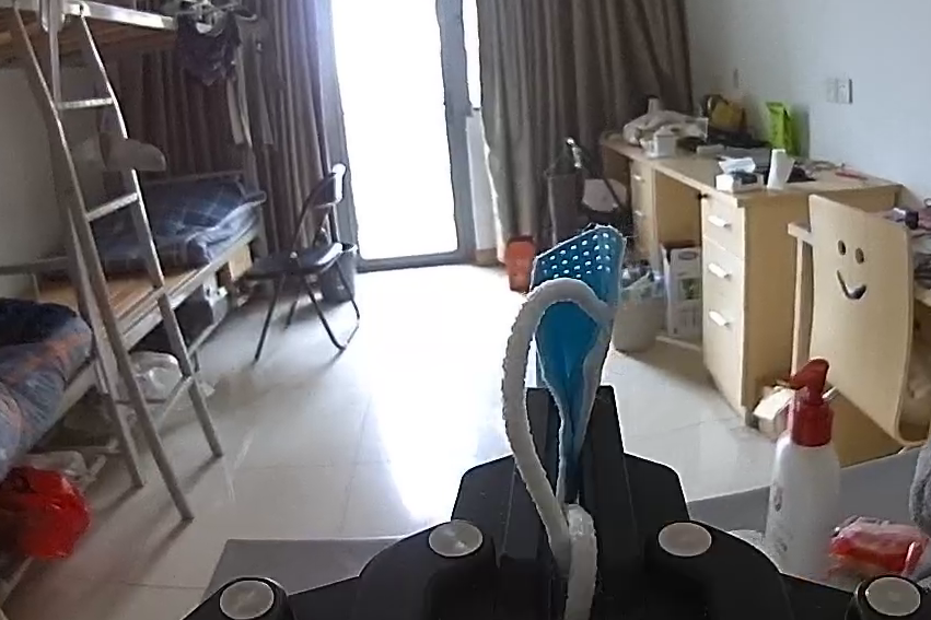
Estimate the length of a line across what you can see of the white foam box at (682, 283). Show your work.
Physical span: about 36.6 cm
Edge pixels: (682, 247), (684, 338)
Span in pixels = sqrt((684 - 682)^2 + (338 - 247)^2) = 91 px
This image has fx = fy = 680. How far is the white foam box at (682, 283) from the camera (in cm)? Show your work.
Depth = focal length * physical span / span in pixels = 680 * 36.6 / 91 = 273.5 cm
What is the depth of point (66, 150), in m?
1.345
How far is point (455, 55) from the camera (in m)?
3.739
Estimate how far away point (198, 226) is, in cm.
282.8
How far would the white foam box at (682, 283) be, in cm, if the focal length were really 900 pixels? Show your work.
Depth = focal length * physical span / span in pixels = 900 * 36.6 / 91 = 362.0 cm
